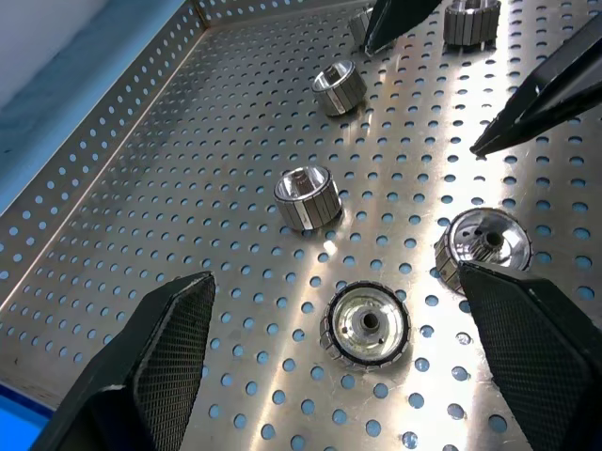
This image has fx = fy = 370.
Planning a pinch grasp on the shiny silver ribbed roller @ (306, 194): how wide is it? 37 mm
